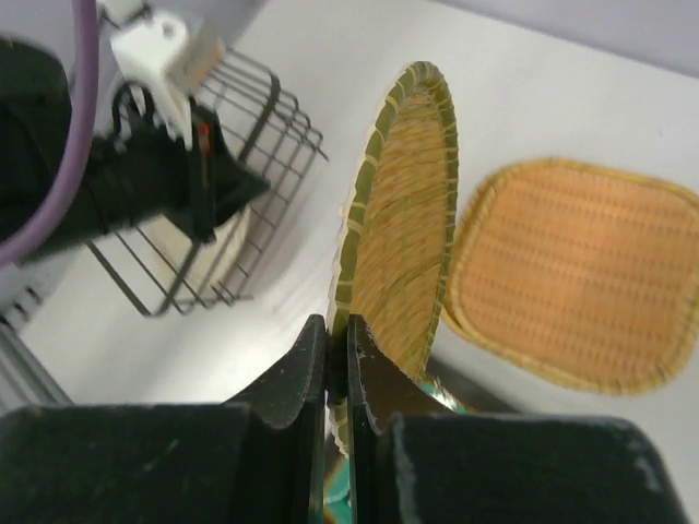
Say the depth of the surface at (505, 311). Give it in centimeters. Answer: approx. 39.7 cm
Say the depth of the surface at (331, 187). Give it in centimeters. Answer: approx. 52.6 cm
Say the depth of the surface at (660, 164). Give it in centimeters. Answer: approx. 42.1 cm
